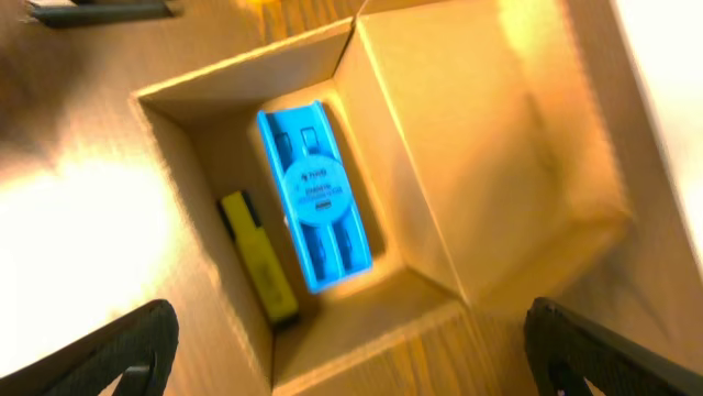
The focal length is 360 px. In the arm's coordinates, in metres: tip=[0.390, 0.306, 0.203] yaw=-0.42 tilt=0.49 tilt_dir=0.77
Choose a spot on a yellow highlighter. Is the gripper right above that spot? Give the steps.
Yellow highlighter: at (261, 263)
Where the gripper would land: (303, 249)
Error right in the picture ≈ -0.032 m
Error up in the picture ≈ -0.015 m
Picture right, in the arm's axes = (cos(yaw), sin(yaw)) = (cos(-0.42), sin(-0.42)) = (0.913, -0.408)
Picture up, in the arm's axes = (-sin(yaw), cos(yaw)) = (0.408, 0.913)
Move = error right × picture right + error up × picture up = -0.032 × (0.913, -0.408) + (-0.015) × (0.408, 0.913) = (-0.035, -0.001) m
Goal = tip + move = (0.390, 0.306) + (-0.035, -0.001) = (0.355, 0.305) m
Length of the move = √((-0.035)² + (-0.001)²) = 0.035 m
Lined up (within 0.02 m)? 0.035 ≥ 0.02, so no
